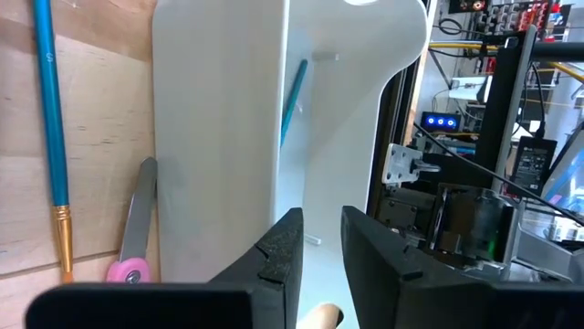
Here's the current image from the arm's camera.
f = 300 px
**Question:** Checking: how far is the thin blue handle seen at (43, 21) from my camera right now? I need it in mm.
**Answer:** 97 mm

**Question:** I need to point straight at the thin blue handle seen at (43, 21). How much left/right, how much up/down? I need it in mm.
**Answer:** 93 mm left, then 68 mm up

